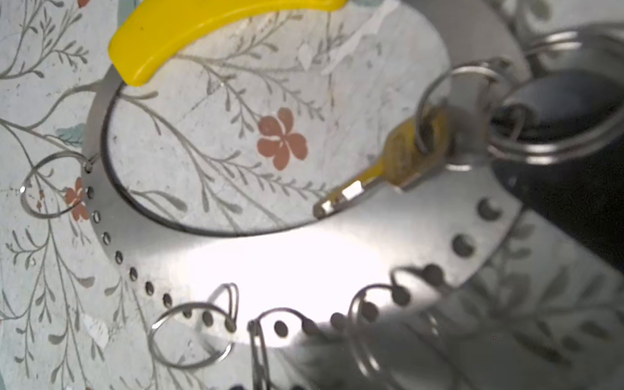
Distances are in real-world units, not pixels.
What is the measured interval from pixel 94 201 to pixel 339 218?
0.092 meters

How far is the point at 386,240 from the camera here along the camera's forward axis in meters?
0.096

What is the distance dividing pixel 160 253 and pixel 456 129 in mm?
91

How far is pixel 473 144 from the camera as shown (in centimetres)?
8.3

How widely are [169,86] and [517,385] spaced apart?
10.8 centimetres

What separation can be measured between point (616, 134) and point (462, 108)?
2.4cm

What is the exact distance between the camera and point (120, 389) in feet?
0.478

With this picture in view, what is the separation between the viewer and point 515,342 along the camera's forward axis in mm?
87

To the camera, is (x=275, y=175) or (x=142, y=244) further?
(x=142, y=244)

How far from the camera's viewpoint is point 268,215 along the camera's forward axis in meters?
0.109

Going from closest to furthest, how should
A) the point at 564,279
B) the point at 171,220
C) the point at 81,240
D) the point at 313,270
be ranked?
the point at 564,279, the point at 313,270, the point at 171,220, the point at 81,240

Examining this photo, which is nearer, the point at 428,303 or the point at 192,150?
the point at 428,303

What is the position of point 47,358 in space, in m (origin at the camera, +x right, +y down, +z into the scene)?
(-0.107, 0.062, 0.166)

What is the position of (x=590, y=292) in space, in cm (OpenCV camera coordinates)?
(4.7, 1.5, 8.0)

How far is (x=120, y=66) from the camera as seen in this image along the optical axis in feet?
0.409

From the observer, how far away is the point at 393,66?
0.297ft

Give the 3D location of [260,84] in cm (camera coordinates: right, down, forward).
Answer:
(-1.4, -2.7, 10.6)

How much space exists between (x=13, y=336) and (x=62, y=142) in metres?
0.092

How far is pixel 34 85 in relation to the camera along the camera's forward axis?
15.3 centimetres

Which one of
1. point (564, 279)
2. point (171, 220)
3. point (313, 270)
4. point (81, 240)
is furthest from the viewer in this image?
point (81, 240)

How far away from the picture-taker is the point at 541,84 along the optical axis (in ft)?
0.250

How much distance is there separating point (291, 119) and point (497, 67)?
0.045 m

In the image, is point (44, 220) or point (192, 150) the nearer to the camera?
point (192, 150)
